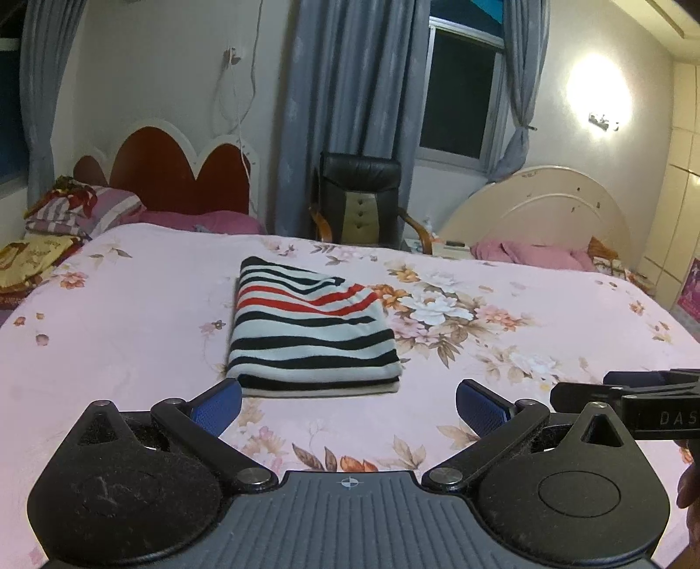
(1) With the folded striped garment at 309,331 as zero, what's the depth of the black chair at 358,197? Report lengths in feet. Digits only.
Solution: 3.8
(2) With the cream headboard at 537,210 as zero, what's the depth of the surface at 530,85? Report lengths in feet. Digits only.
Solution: -1.5
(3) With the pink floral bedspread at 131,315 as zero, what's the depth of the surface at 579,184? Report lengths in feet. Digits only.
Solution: 4.5
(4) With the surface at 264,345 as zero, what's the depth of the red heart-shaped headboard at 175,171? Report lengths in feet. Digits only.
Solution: 4.0
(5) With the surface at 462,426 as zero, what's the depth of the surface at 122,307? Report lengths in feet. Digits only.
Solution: 0.3
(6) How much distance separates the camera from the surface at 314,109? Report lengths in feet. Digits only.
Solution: 4.9
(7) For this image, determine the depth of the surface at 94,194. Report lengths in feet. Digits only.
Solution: 4.0
